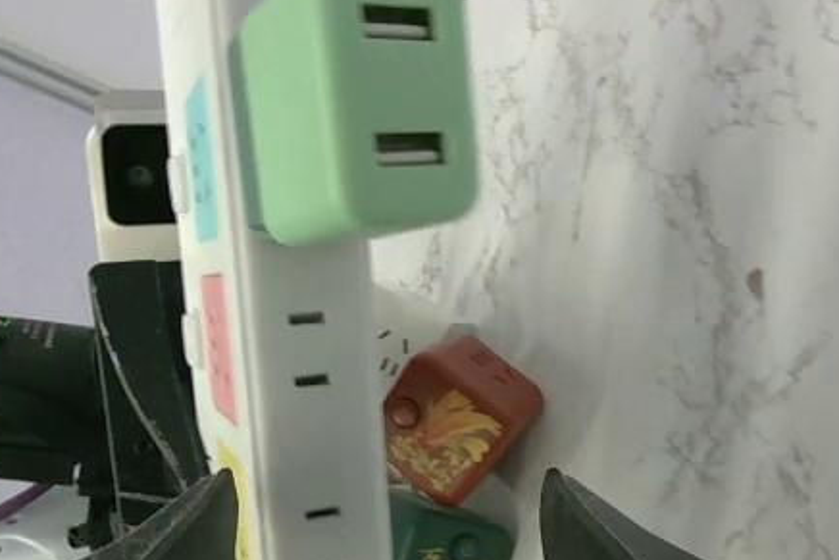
### Suppose both were swapped for identical balls at the same spots. Which ball would appear larger, the strip at [297, 482] or the green plug at [358, 87]?
(A) the green plug (B) the strip
(A) the green plug

### If pixels are streamed from the bottom row upward, does the strip at [297, 482] arrive before the green plug at [358, 87]?
(A) yes (B) no
(A) yes

### If y coordinates were measured upward from the bottom edge of the photo, which of the strip at [297, 482] or the green plug at [358, 87] would have the larger y?
(A) the green plug (B) the strip
(A) the green plug

